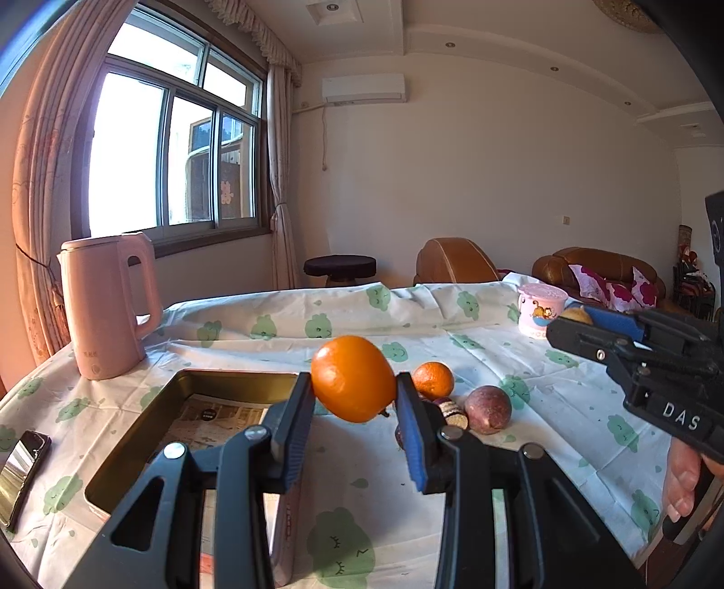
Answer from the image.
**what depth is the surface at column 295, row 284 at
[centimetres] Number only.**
245

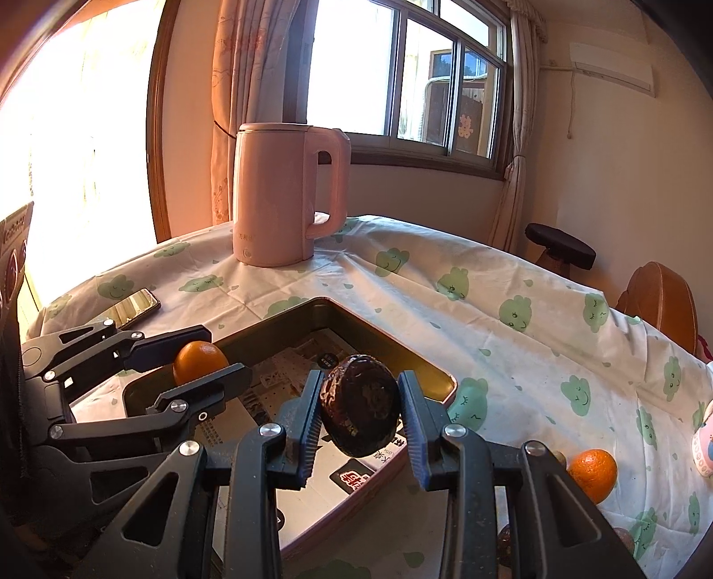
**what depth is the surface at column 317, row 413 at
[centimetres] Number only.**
9

